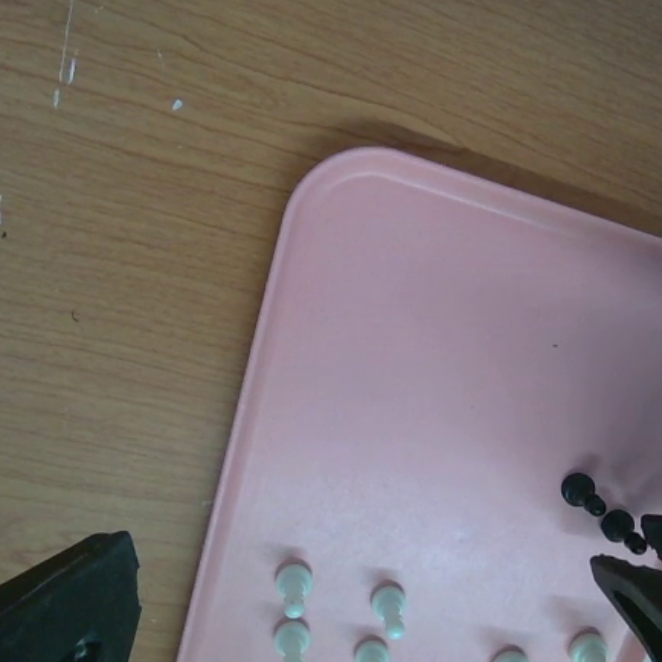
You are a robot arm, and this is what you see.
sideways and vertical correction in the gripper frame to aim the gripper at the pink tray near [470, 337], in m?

0.024 metres right and 0.028 metres down

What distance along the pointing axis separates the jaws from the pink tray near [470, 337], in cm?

approximately 16.0 centimetres

